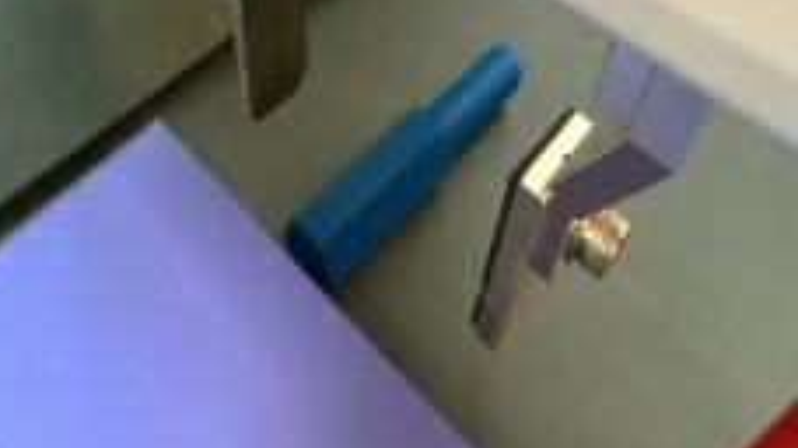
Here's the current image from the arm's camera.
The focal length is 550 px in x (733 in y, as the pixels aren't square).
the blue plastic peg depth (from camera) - 17.0 cm
